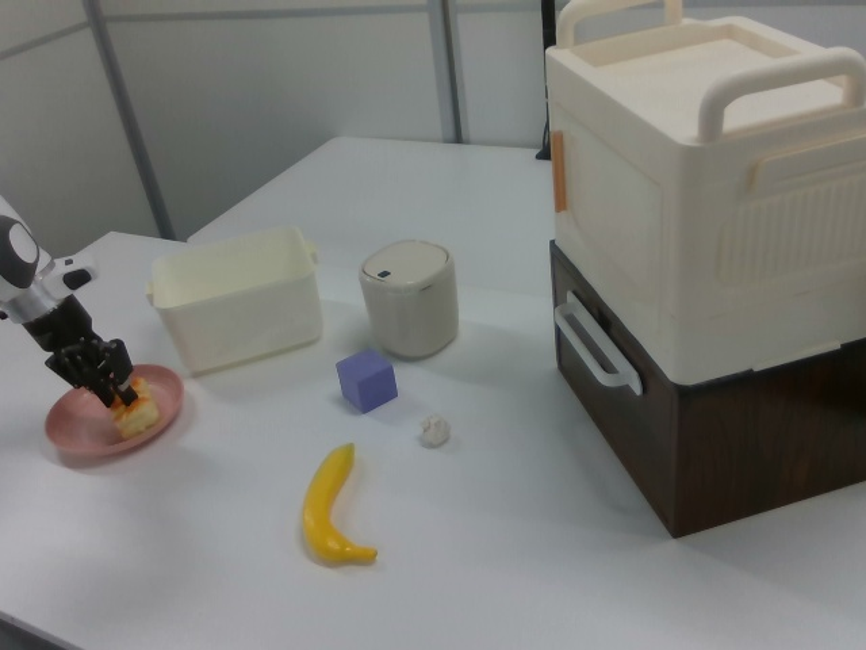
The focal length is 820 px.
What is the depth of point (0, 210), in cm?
101.0
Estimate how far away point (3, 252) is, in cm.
93.9
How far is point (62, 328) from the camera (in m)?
1.08
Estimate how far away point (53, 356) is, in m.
1.16
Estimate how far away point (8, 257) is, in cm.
94.3
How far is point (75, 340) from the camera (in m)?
1.09
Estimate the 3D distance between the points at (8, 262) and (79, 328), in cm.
17.3
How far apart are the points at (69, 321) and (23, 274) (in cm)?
13.5
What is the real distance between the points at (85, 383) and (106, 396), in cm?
3.7
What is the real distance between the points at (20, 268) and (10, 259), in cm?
1.7
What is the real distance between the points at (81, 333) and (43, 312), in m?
0.06
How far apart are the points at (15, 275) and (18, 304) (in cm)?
10.8
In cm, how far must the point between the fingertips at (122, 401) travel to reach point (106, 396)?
2.5
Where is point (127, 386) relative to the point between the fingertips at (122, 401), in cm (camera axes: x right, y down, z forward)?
1.8, -2.4, -2.8
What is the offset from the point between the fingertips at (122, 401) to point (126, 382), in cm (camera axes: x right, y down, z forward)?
1.7, -2.9, -3.0
